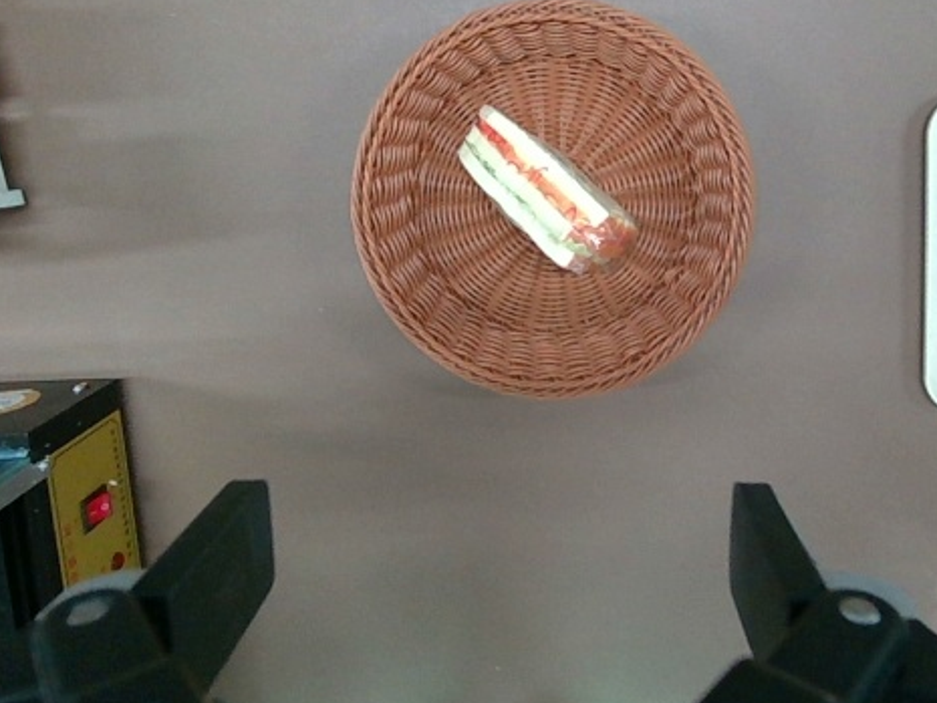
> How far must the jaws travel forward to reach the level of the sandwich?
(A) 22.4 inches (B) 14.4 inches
B
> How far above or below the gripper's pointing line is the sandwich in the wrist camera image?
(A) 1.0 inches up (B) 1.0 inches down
A
